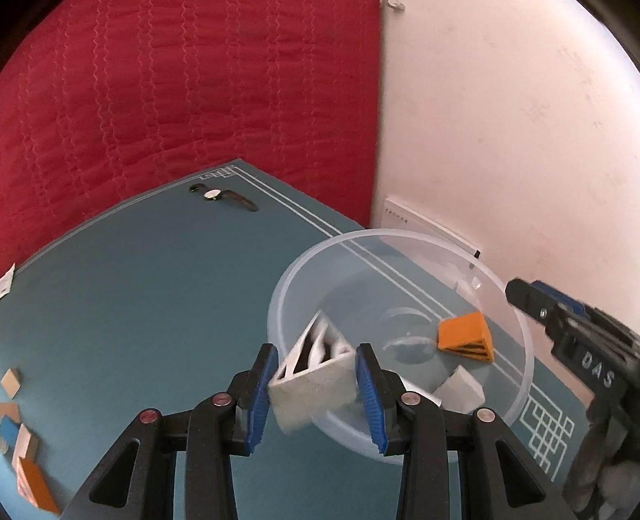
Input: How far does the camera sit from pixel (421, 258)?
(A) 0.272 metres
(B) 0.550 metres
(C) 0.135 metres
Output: (A) 0.272 metres
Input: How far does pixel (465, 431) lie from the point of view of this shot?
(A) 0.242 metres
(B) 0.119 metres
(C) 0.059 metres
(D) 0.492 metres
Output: (C) 0.059 metres
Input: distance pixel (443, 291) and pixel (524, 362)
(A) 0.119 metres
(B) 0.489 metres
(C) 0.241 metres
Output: (A) 0.119 metres
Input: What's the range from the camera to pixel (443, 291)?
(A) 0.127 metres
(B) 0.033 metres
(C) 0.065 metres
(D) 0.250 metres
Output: (D) 0.250 metres
